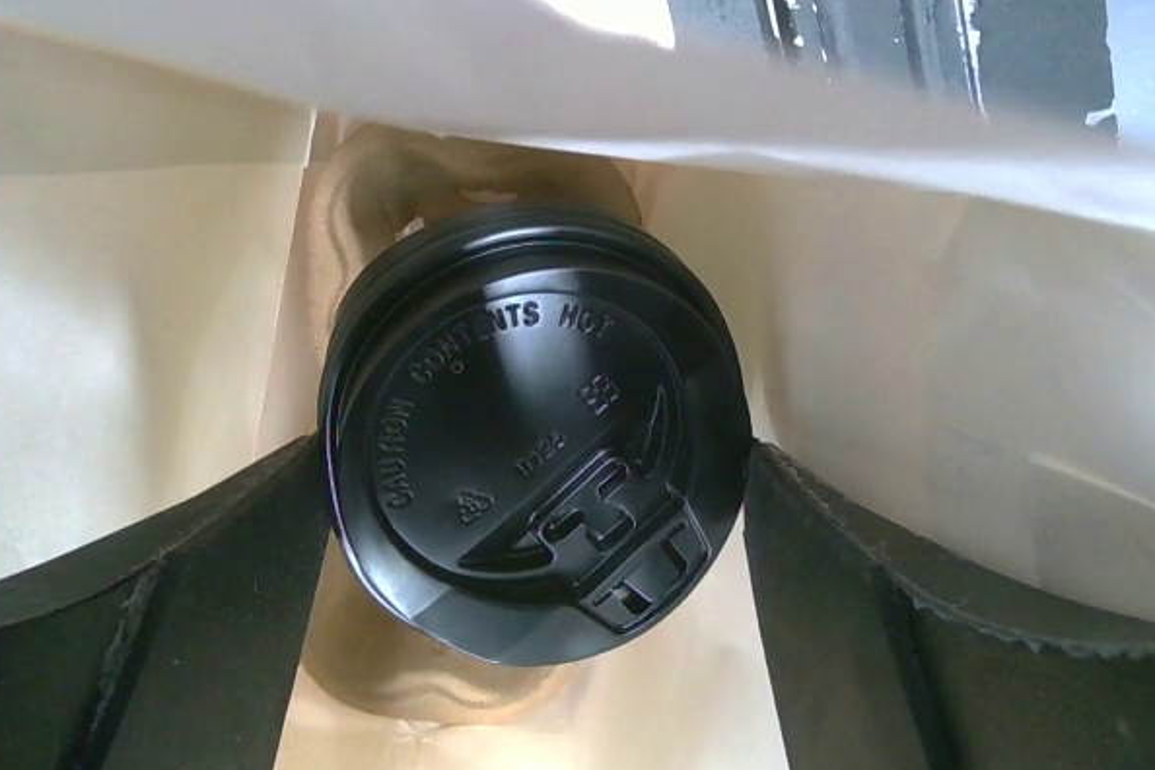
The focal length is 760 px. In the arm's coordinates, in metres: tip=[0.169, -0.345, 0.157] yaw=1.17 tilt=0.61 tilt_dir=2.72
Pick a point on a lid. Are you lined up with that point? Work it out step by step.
Lid: at (535, 419)
Spot straight below the gripper: (534, 457)
Error right in the picture ≈ 0.001 m
Error up in the picture ≈ 0.011 m
Picture right, in the arm's axes = (cos(yaw), sin(yaw)) = (cos(1.17), sin(1.17)) = (0.390, 0.921)
Picture up, in the arm's axes = (-sin(yaw), cos(yaw)) = (-0.921, 0.390)
Move = error right × picture right + error up × picture up = 0.001 × (0.390, 0.921) + 0.011 × (-0.921, 0.390) = (-0.010, 0.005) m
New position = tip + move = (0.169, -0.345) + (-0.010, 0.005) = (0.159, -0.340) m
Length of the move = √((-0.010)² + 0.005²) = 0.011 m
Lined up (within 0.02 m)? 0.011 < 0.02, so yes
